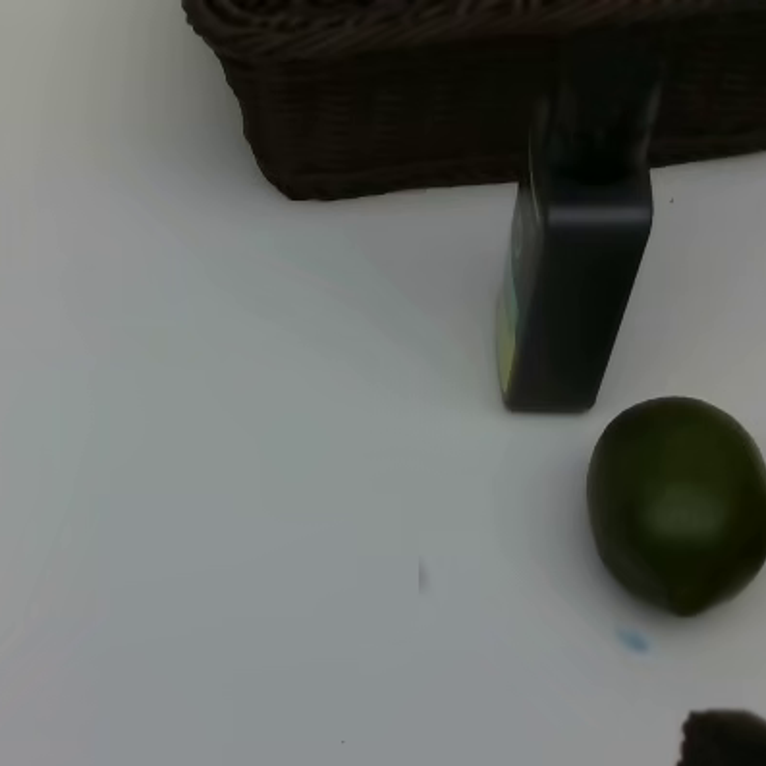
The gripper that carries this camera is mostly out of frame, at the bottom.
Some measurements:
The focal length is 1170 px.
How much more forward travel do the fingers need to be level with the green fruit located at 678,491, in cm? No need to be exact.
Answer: 24 centimetres.
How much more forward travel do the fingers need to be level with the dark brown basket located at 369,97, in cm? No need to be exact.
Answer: 38 centimetres.
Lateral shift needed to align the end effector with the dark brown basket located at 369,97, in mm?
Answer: 48 millimetres right.
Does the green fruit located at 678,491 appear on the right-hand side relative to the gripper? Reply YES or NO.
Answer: YES.
